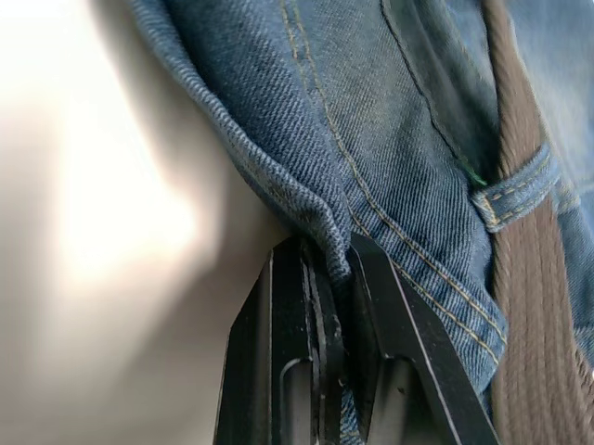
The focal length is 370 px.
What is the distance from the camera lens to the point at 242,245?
0.095 metres

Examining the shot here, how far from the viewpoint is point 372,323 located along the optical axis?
0.062 metres

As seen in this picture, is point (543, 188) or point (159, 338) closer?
point (159, 338)

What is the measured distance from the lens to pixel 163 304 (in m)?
0.082

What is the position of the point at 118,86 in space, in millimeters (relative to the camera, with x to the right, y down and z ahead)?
(-40, -29, 81)

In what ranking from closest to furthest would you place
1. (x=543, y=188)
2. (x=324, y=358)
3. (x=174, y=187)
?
(x=324, y=358)
(x=174, y=187)
(x=543, y=188)

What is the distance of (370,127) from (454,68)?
4.8 cm

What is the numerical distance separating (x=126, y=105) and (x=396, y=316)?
0.238ft

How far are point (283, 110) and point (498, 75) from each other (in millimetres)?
89

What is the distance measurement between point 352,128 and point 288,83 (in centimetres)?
3.7

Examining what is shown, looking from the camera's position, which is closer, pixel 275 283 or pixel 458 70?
pixel 275 283

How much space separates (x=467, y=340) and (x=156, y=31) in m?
0.102

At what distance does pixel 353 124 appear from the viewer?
4.25 inches

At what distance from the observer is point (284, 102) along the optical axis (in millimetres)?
74

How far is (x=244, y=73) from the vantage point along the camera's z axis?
74mm

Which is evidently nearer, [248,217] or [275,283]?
[275,283]

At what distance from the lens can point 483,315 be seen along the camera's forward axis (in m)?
0.095

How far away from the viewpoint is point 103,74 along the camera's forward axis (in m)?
0.080

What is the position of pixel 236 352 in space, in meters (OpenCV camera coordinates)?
(-0.010, 0.023, 0.062)

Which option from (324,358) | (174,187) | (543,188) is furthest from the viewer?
(543,188)

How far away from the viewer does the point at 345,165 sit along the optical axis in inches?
3.98

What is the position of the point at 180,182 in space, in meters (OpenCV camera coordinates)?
(-0.028, -0.008, 0.087)

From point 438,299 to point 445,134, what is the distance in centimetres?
5.7
